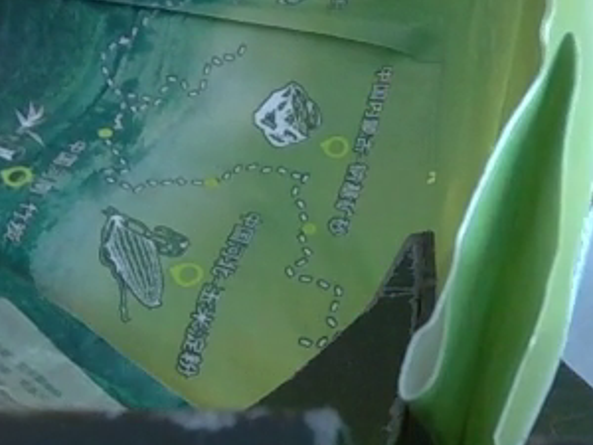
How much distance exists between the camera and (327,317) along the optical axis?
0.531 ft

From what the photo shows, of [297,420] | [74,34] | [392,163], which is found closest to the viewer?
[297,420]

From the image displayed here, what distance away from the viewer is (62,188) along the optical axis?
0.590ft

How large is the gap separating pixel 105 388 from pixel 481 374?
0.363 feet

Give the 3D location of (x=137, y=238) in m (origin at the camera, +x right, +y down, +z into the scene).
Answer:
(-0.030, 0.003, 0.173)

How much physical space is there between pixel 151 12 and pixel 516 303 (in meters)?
0.140

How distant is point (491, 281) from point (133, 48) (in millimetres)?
132

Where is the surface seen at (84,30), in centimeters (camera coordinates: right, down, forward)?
(-4.6, -4.3, 19.8)

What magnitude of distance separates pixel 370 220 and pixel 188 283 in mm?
36

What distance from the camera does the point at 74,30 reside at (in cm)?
19.8

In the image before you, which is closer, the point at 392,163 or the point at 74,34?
the point at 392,163

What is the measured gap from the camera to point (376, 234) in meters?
0.165

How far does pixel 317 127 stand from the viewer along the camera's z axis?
0.581 ft

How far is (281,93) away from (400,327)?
92 millimetres

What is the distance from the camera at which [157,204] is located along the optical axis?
176 millimetres

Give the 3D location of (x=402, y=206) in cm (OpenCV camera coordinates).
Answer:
(2.1, -0.3, 16.6)

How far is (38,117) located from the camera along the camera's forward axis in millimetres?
189

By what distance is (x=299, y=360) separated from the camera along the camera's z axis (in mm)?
161

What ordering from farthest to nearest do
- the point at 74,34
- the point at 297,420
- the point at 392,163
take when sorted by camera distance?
the point at 74,34 > the point at 392,163 > the point at 297,420

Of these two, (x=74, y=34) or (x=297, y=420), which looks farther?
(x=74, y=34)

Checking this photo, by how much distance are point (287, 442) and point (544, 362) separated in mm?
48

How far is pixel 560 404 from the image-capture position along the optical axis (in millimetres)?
76
